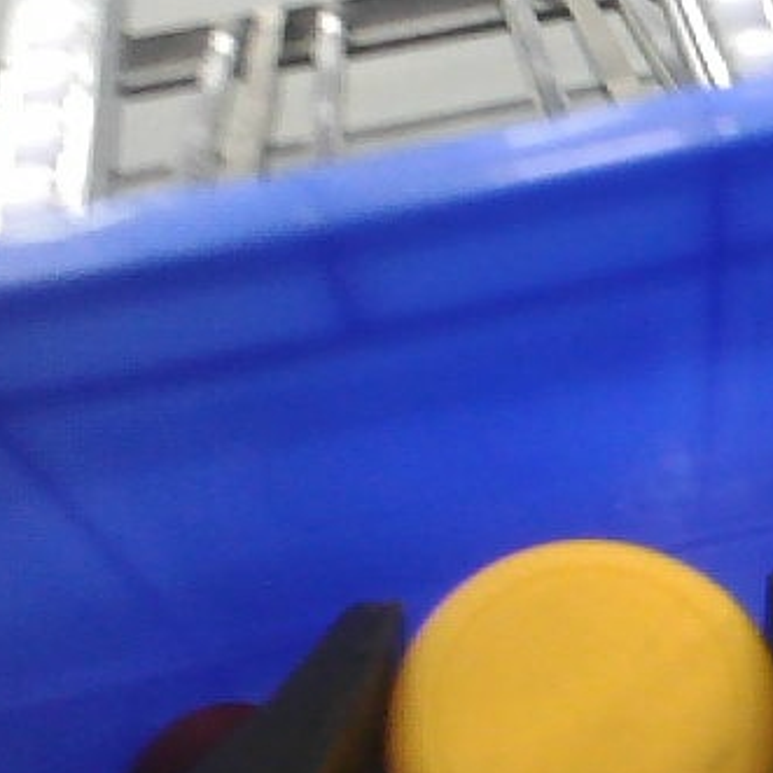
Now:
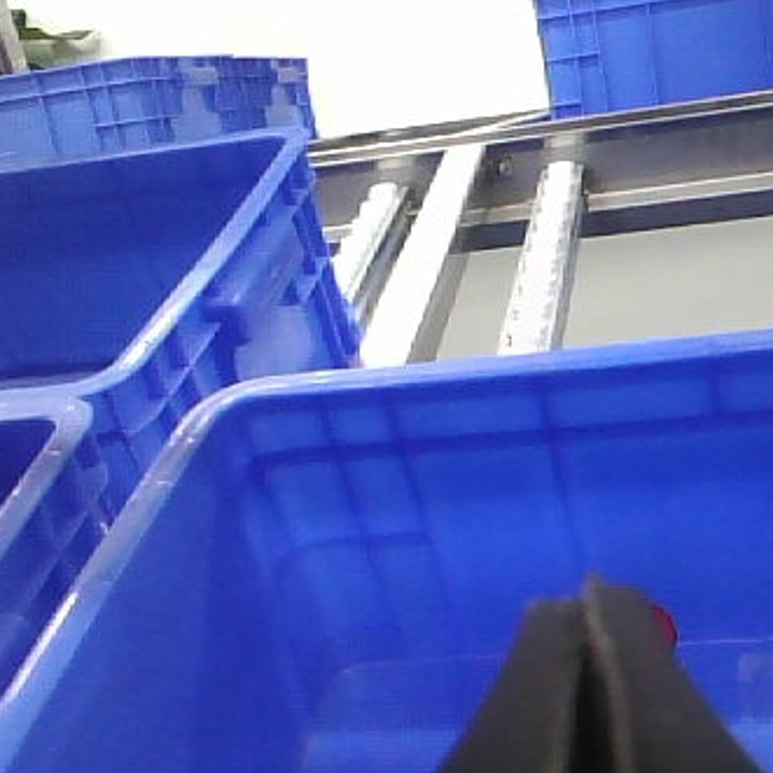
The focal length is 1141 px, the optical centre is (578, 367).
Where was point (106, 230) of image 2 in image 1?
out of view
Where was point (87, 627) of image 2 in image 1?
out of view
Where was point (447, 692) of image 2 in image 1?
out of view
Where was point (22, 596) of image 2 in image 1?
out of view
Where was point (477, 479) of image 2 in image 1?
out of view
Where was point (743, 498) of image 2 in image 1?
[433, 441]
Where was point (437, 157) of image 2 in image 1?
out of view
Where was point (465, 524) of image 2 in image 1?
out of view
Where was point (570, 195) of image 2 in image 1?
out of view
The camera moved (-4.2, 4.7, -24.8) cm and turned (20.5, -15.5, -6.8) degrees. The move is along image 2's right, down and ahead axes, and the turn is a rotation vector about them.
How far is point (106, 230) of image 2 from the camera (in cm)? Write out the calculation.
Same point in image 1: out of view, so can't triangulate
Estimated depth ≈ 79.3 cm
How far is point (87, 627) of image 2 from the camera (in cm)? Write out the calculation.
Same point in image 1: out of view, so can't triangulate
Estimated depth ≈ 36.5 cm
